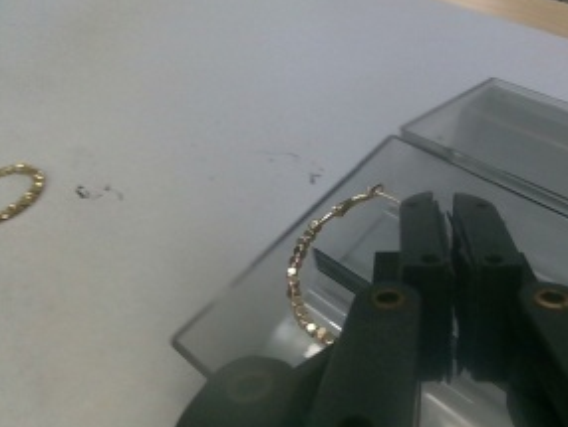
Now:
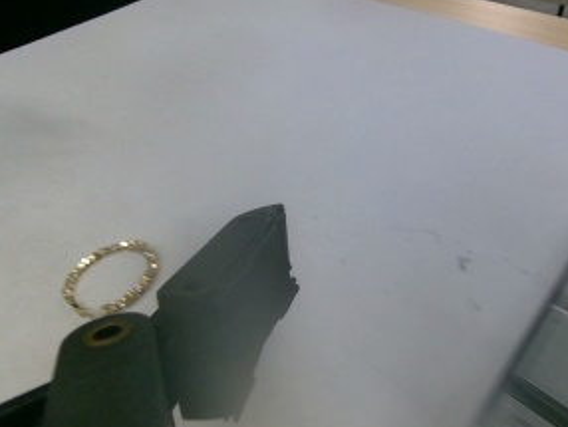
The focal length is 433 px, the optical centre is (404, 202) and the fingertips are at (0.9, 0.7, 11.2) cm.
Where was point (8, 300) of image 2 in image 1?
out of view
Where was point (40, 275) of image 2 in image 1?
out of view
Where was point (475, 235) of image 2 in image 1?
[330, 156]
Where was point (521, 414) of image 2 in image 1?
[330, 286]
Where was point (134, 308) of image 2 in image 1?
[16, 218]
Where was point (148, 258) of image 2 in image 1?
[35, 179]
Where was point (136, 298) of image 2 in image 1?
[19, 210]
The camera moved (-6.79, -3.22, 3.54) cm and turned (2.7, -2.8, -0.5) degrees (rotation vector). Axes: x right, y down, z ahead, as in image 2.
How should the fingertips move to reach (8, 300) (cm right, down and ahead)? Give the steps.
Same point in image 1: out of view, so can't triangulate
Depth by eye ≈ 21.0 cm
Right of the camera ≈ -19.4 cm
Down from the camera ≈ 4.8 cm
Offset = (right, down, depth) − fingertips = (-19.4, 4.8, 21.0) − (0.9, 0.7, 11.2) = (-20.3, 4.1, 9.8) cm
Between the fingers? no
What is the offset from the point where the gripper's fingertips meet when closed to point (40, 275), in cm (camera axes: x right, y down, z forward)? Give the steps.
Same point in image 1: out of view, so can't triangulate
Depth by eye ≈ 22.0 cm
Right of the camera ≈ -18.7 cm
Down from the camera ≈ 3.8 cm
Offset = (right, down, depth) − fingertips = (-18.7, 3.8, 22.0) − (0.9, 0.7, 11.2) = (-19.6, 3.1, 10.8) cm
Between the fingers? no
